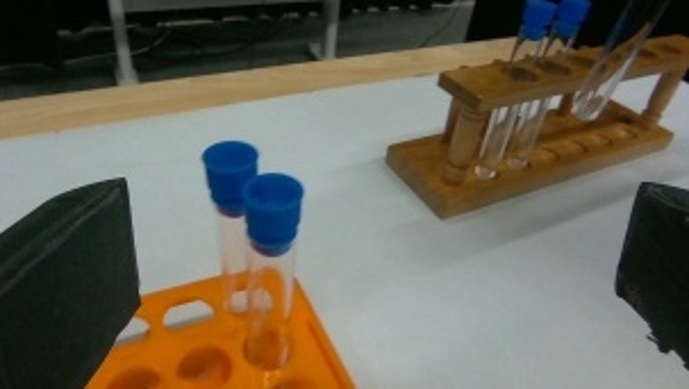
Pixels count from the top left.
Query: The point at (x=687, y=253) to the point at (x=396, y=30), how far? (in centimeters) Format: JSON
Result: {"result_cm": 243.4}
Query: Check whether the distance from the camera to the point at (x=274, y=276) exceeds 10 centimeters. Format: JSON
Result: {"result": true}
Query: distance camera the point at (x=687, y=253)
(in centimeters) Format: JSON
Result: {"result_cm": 7.1}
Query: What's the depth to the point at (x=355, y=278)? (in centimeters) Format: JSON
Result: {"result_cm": 26.8}
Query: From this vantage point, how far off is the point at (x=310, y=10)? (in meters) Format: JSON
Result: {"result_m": 2.330}
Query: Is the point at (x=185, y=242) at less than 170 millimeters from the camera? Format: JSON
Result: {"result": false}
